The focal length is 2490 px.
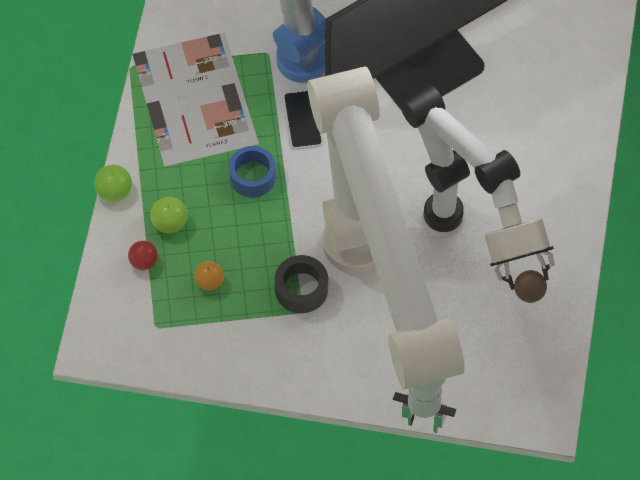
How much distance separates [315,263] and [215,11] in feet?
2.288

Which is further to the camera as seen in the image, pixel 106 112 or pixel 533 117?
pixel 106 112

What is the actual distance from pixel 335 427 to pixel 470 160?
1251mm

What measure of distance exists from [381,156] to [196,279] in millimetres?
540

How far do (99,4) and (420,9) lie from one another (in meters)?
1.644

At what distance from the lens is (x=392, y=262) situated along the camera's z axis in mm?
4780

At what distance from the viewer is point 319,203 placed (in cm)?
531.1

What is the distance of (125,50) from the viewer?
660.0 cm

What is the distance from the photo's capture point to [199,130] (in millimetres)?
5395

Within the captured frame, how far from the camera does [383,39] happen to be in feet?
17.211

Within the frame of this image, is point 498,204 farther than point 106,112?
No

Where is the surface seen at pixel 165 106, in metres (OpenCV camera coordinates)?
(-0.336, -0.291, 5.423)

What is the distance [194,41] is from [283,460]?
1129 mm

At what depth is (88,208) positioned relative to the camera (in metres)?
6.373

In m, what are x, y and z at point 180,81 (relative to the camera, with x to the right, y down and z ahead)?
(-0.305, -0.347, 5.453)

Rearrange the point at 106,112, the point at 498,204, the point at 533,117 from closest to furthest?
the point at 498,204 → the point at 533,117 → the point at 106,112

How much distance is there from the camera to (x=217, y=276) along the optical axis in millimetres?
5172

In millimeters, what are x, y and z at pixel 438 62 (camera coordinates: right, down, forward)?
(260, -390, 5468)

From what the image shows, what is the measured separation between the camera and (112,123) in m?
6.493

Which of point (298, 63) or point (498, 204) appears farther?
point (298, 63)

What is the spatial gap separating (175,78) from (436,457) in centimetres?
121.9

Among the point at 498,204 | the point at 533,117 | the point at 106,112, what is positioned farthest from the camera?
the point at 106,112

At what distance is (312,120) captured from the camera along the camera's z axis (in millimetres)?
5399
